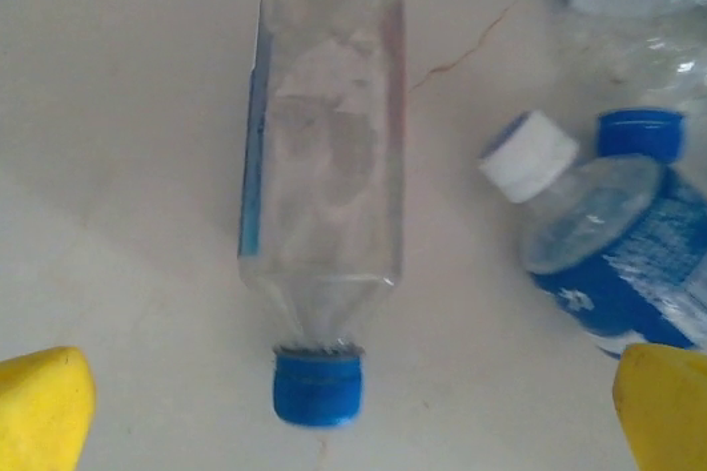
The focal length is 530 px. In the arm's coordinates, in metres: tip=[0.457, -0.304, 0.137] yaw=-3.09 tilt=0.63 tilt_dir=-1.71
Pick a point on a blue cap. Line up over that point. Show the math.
Blue cap: pixel (318, 382)
Spot straight below the gripper: (319, 325)
Offset right in the image ~ 0.000 m
Offset up in the image ~ -0.017 m
Image right, in the arm's axes = (cos(yaw), sin(yaw)) = (cos(-3.09), sin(-3.09)) = (-0.999, -0.052)
Image up, in the arm's axes = (-sin(yaw), cos(yaw)) = (0.052, -0.999)
Move = offset right * image right + offset up * image up = 0.000 * (-0.999, -0.052) + (-0.017) * (0.052, -0.999) = (-0.001, 0.017) m
Goal = tip + move = (0.457, -0.304) + (-0.001, 0.017) = (0.456, -0.287) m
Distance to move = sqrt((-0.001)**2 + 0.017**2) = 0.017 m
Lined up to begin with (within 0.02 m)? 0.017 < 0.02, so yes
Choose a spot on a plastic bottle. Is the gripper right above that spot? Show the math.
Plastic bottle: pixel (653, 13)
Spot straight below the gripper: (319, 325)
Offset right in the image ~ 0.129 m
Offset up in the image ~ 0.113 m
Image right, in the arm's axes = (cos(yaw), sin(yaw)) = (cos(-3.09), sin(-3.09)) = (-0.999, -0.052)
Image up, in the arm's axes = (-sin(yaw), cos(yaw)) = (0.052, -0.999)
Move = offset right * image right + offset up * image up = 0.129 * (-0.999, -0.052) + 0.113 * (0.052, -0.999) = (-0.123, -0.120) m
Goal = tip + move = (0.457, -0.304) + (-0.123, -0.120) = (0.334, -0.424) m
Distance to move = sqrt((-0.123)**2 + (-0.120)**2) = 0.172 m
Lined up (within 0.02 m)? 0.172 >= 0.02, so no
